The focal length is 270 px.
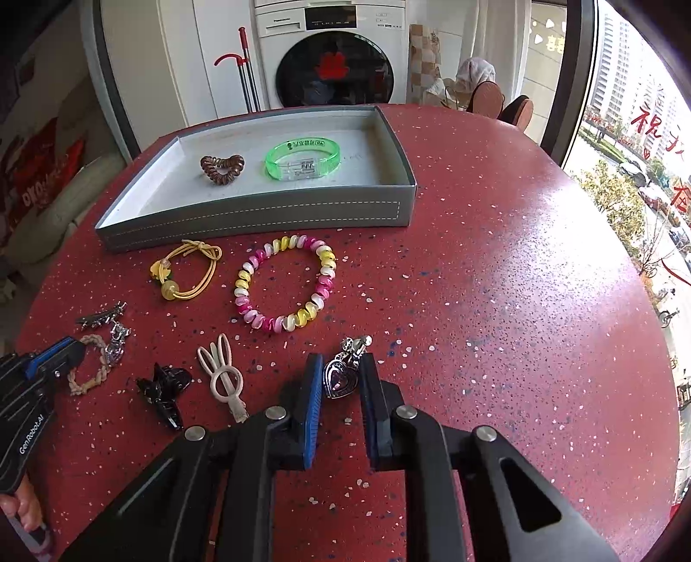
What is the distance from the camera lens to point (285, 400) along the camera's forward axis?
0.292 feet

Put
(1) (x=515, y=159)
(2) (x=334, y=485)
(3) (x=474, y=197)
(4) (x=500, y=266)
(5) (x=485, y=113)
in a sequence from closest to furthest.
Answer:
(2) (x=334, y=485) → (4) (x=500, y=266) → (3) (x=474, y=197) → (1) (x=515, y=159) → (5) (x=485, y=113)

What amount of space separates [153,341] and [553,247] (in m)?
0.33

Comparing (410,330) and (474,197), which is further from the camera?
(474,197)

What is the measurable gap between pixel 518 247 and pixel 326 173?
7.18 inches

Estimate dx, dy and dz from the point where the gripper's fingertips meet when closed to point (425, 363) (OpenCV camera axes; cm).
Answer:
(4.5, 0.0, 0.4)

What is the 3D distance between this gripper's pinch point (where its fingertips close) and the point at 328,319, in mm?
32

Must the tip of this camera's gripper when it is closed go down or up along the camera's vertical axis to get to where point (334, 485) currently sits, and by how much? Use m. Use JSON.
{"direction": "down", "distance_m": 0.051}

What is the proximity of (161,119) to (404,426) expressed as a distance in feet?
3.81

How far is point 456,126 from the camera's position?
0.33 metres

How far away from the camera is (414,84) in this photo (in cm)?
89.9

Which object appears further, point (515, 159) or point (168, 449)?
point (515, 159)

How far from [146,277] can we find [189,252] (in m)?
0.05

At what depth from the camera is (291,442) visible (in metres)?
0.07

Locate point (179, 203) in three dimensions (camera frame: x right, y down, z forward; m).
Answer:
(-0.165, -0.095, 0.228)

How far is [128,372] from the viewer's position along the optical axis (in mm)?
132

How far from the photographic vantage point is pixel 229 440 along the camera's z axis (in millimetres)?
68

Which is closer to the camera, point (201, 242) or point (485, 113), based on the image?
point (201, 242)

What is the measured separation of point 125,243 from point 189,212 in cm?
9.4

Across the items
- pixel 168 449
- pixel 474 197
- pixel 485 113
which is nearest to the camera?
pixel 168 449

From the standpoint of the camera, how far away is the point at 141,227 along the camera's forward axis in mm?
175

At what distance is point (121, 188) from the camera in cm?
30.0

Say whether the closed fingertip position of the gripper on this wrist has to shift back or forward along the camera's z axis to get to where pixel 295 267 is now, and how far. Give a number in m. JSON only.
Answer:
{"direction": "forward", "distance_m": 0.045}

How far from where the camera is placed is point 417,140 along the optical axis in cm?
29.0

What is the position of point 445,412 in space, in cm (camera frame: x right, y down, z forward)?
(5.4, 5.9, 11.7)

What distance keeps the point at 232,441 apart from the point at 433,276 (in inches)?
5.79

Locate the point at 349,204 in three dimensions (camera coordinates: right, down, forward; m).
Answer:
(0.008, -0.061, 0.173)
